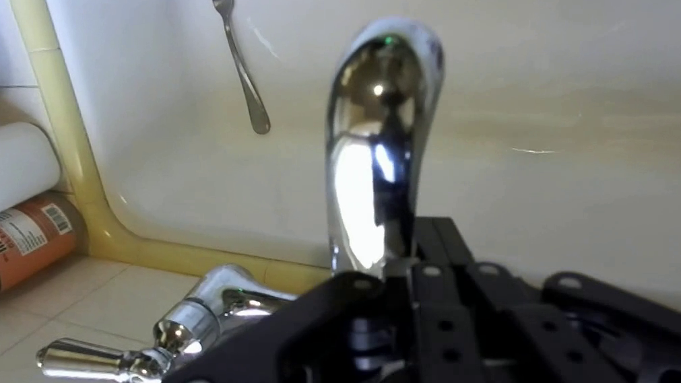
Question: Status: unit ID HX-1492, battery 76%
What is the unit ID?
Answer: The unit ID is HX-1492.

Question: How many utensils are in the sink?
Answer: There is one utensil in the sink.

Question: The chrome side handle at (85,361) closer than 50 centimetres to the lens? Write 1 for yes and 0 for no.
Answer: 1

Question: What distance is the fork at (238,56) from the camera at? I need it in centimetres. Number only.
Answer: 56.8

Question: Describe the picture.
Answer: A black gripper is near a shiny chrome faucet over a white sink with a metal utensil in it, with a white cylindrical item and an orange container on the tiled counter at the left.

Question: From where this photo was taken, how far away is the surface at (531,188)? I need it in centimetres. Number only.
Answer: 46.0

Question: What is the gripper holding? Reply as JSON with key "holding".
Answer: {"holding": null}

